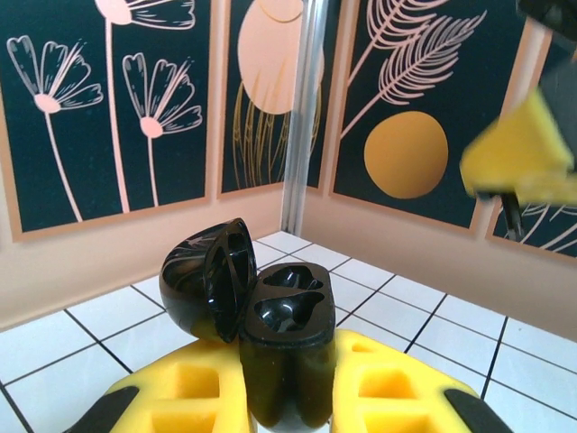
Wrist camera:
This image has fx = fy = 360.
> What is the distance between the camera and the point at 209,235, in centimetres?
roughly 8.6 cm
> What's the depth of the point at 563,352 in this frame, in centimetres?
roughly 52.2 cm
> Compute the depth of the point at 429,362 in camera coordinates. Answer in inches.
roughly 18.6 in
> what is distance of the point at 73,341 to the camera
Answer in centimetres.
roughly 44.3 cm
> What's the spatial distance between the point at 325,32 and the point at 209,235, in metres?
roughly 0.825 m
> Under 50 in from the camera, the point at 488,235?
yes
